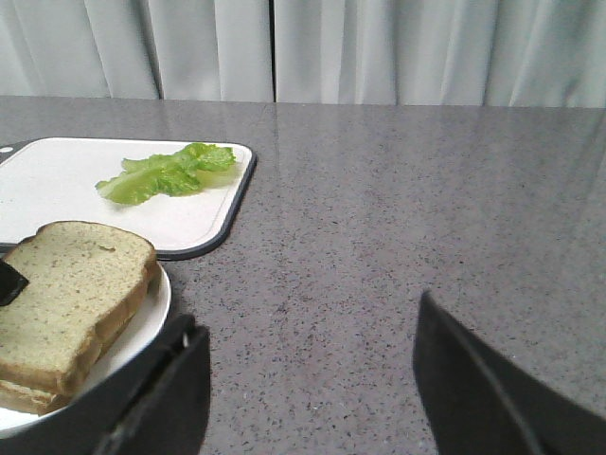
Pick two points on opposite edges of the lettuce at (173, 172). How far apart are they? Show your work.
Actual span ≈ 15.0 cm
Opposite edges: (97, 190), (235, 159)
Span in the image = √((235 - 97)² + (190 - 159)²) = 141 px
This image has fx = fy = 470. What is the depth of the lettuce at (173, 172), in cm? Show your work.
Distance = focal length × actual span / span in the image = 470 × 15.0 / 141 = 50.0 cm
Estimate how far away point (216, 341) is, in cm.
34.3
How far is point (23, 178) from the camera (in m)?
0.547
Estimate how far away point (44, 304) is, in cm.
32.1
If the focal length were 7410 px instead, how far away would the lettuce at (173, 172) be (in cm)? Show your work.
Distance = focal length × actual span / span in the image = 7410 × 15.0 / 141 = 788.3 cm
